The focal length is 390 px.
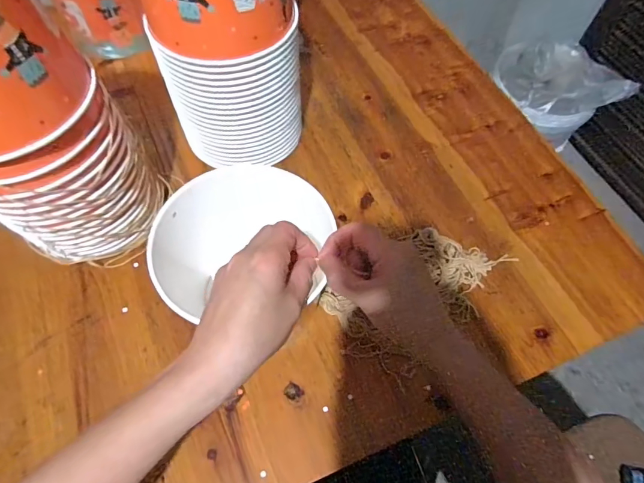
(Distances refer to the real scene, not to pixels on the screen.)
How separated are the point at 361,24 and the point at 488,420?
2.201 ft

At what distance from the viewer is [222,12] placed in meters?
0.38

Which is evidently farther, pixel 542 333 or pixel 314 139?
pixel 314 139

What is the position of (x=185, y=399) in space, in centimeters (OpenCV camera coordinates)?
(-8.7, 10.2, 24.9)

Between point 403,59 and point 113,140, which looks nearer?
point 113,140

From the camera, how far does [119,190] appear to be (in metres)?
0.44

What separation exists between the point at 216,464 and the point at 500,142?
0.56 meters

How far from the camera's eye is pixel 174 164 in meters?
0.57

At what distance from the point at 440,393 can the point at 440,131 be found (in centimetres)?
38.8

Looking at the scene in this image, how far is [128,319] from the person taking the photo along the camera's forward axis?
457 millimetres

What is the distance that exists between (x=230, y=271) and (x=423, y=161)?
38.9cm

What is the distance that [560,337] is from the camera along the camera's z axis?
44.6cm

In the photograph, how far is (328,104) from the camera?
24.48 inches

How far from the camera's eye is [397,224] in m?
0.52

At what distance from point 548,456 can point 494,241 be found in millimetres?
264

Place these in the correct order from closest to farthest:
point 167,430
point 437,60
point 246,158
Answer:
point 167,430 → point 246,158 → point 437,60

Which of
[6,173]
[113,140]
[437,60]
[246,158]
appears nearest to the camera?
[6,173]

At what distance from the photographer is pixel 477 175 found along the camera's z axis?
0.56 meters

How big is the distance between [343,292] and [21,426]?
37.0cm

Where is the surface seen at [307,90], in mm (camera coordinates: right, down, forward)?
(-22, -235, 633)

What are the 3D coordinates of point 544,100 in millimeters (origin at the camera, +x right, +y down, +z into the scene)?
(613, -386, 1102)

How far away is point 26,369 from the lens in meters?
0.43
